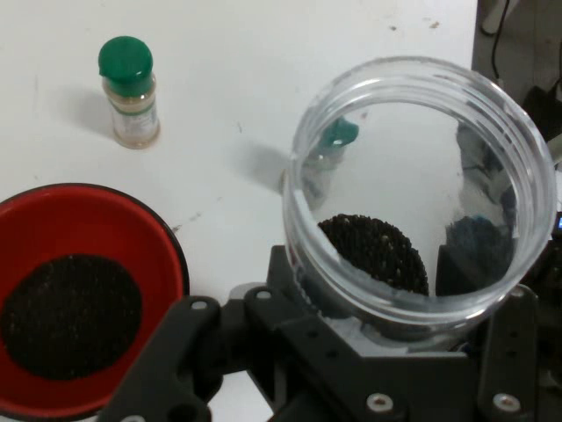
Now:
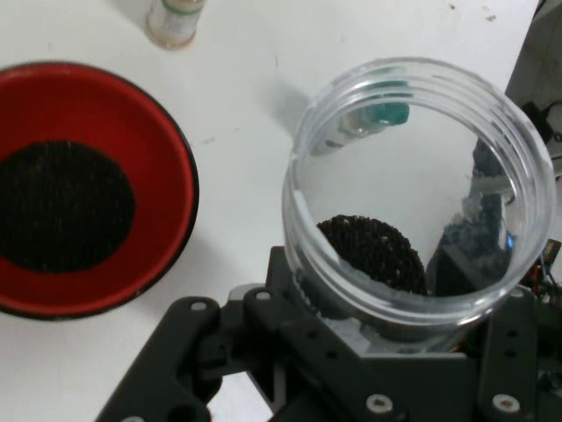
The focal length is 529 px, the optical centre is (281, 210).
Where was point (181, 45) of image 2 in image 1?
[150, 140]
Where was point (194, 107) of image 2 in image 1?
[175, 191]
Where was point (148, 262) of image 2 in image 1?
hidden
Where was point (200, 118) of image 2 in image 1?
[183, 198]
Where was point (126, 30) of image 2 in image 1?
[99, 144]
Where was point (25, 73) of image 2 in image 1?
[10, 207]
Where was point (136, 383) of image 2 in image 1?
on the gripper
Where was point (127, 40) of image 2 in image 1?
[103, 152]
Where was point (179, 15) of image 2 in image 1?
[135, 116]
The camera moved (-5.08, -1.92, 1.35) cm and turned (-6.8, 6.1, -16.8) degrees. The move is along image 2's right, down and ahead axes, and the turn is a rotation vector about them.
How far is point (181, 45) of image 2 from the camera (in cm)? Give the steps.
Match in image 1: (150, 140)
Lens distortion: small
With the camera's turn undone = (150, 140) rotated by (6.8, -6.1, 16.8) degrees = (122, 26)
Shift in x = 122 - 181 = -59 px
Pixels from centre = 122 - 281 = -159 px
Depth = (focal length * move right - pixels from centre * move ahead) / shift = (529 * (-5.08) - (-159) * 1.35) / (-59) = (-2687.32 - (-214.65)) / (-59) = -2472.67 / (-59) = 41.9 cm
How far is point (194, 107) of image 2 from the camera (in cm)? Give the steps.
Match in image 1: (175, 191)
Lens distortion: small
With the camera's turn undone = (175, 191) rotated by (6.8, -6.1, 16.8) degrees = (134, 87)
Shift in x = 134 - 194 = -60 px
Pixels from centre = 134 - 281 = -147 px
Depth = (focal length * move right - pixels from centre * move ahead) / shift = (529 * (-5.08) - (-147) * 1.35) / (-60) = (-2687.32 - (-198.45)) / (-60) = -2488.87 / (-60) = 41.5 cm
